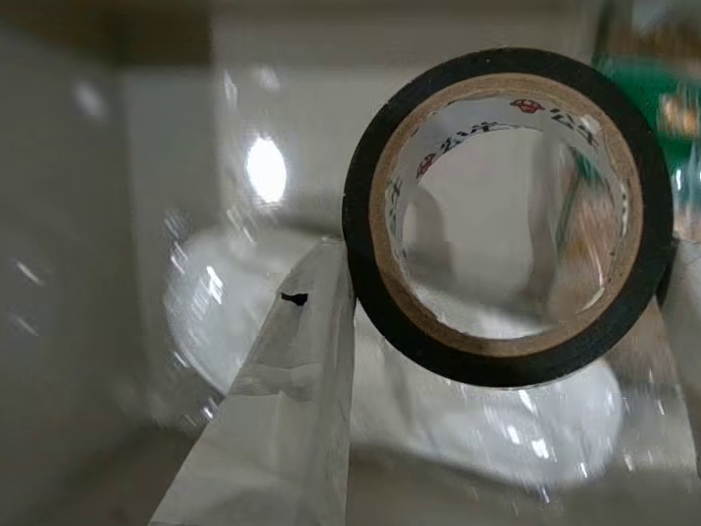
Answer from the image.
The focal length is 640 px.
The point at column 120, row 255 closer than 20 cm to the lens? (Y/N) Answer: N.
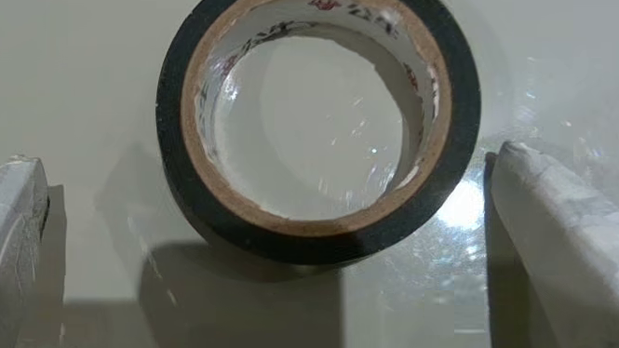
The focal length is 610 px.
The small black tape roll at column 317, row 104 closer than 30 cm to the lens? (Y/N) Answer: Y.
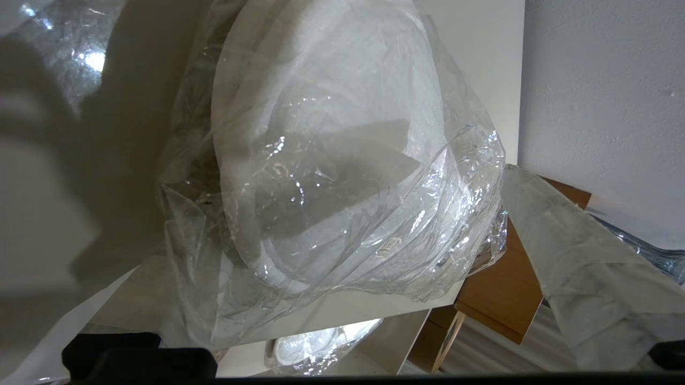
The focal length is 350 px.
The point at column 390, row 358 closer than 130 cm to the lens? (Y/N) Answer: Y.
